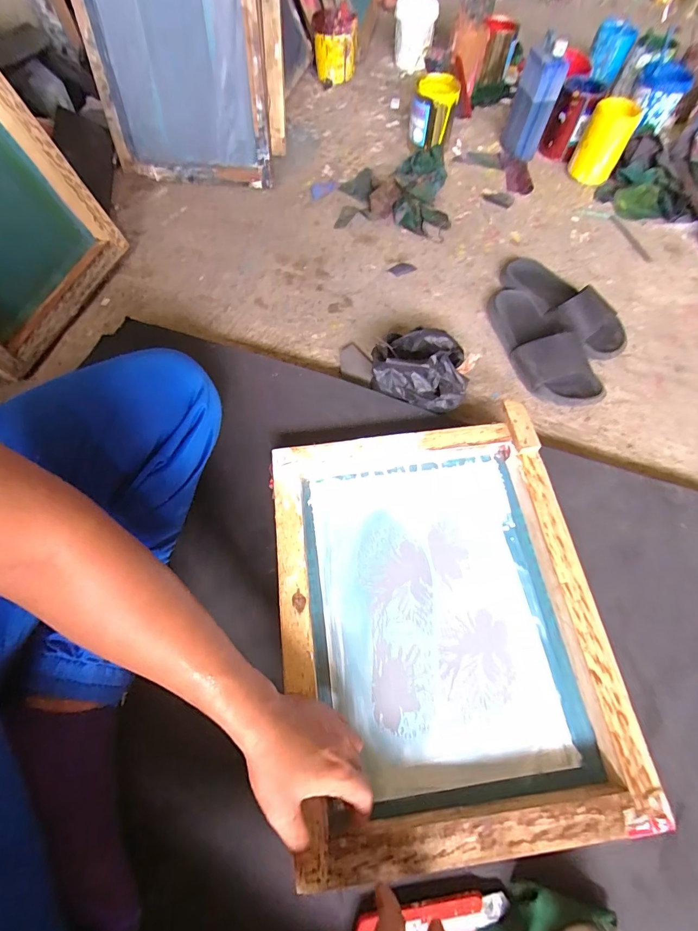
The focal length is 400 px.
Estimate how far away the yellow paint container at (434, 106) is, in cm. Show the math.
Opposite edges: (442, 72), (420, 149)
Real size: about 19.5 cm
Size in the image = sqrt((442 - 420)^2 + (149 - 72)^2) = 80 px
Depth = focal length * real size / size in the image = 400 * 19.5 / 80 = 97.5 cm
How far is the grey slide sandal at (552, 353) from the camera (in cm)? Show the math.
Opposite edges: (513, 288), (573, 406)
Real size: about 23.7 cm
Size in the image = sqrt((573 - 513)^2 + (406 - 288)^2) = 132 px
Depth = focal length * real size / size in the image = 400 * 23.7 / 132 = 71.8 cm
